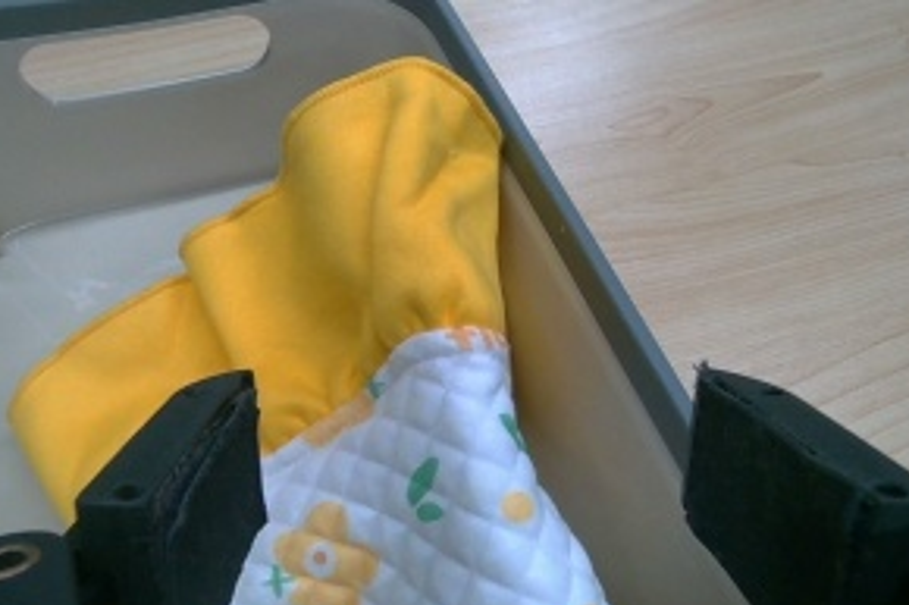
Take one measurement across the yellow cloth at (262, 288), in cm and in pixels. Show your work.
Actual size ≈ 16.5 cm
Edges: (13, 420), (498, 164)
Size in the image = √((498 - 13)² + (420 - 164)²) = 548 px
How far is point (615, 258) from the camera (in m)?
0.288
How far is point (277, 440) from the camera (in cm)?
18.9
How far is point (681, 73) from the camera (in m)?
0.351
